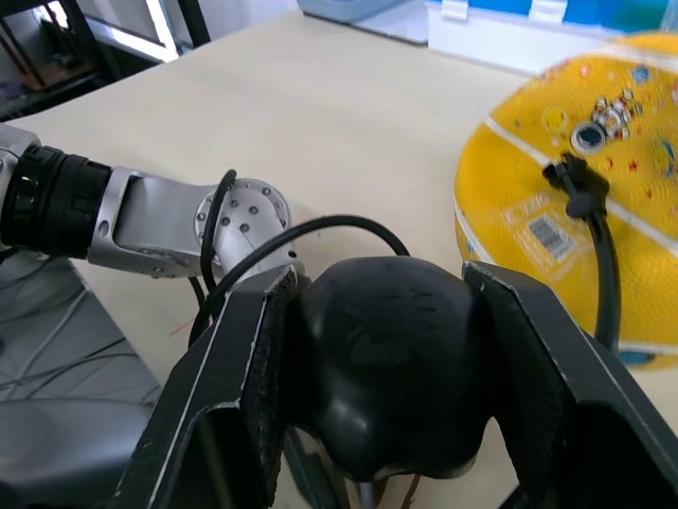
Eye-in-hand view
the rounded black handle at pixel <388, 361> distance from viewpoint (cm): 7.1
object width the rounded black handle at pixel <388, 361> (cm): 3.7
